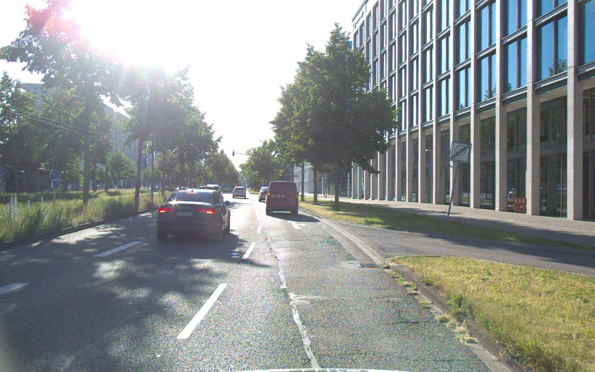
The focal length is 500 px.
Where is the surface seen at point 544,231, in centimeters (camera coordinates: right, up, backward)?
(943, -180, -1947)

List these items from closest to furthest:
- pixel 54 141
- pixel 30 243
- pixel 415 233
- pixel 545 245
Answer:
pixel 30 243 → pixel 545 245 → pixel 415 233 → pixel 54 141

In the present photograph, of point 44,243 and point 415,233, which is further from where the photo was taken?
point 415,233

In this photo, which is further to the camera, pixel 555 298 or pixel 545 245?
pixel 545 245

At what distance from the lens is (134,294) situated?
708 centimetres

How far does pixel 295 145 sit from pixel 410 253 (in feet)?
103

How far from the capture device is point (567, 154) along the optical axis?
1014 inches

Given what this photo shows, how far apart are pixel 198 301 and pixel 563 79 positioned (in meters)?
25.8

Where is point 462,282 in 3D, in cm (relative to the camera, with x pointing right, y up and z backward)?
(237, -140, -740)

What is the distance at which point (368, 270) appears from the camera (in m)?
9.74

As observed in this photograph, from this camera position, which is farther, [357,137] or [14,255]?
[357,137]

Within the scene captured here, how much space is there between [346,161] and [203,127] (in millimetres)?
18292

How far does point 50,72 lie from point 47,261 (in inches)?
419

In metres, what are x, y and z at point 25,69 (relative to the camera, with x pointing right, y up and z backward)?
(-9.87, 3.84, -17.81)

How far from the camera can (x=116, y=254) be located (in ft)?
36.3

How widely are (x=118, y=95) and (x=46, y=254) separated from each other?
1037cm

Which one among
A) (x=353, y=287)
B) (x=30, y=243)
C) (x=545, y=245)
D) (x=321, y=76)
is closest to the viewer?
(x=353, y=287)

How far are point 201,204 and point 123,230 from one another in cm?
517

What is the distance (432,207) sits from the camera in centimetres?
3726

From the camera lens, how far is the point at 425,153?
170ft

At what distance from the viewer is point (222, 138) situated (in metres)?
61.1

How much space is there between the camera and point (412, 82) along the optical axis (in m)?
51.6

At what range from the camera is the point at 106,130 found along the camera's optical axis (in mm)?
58363
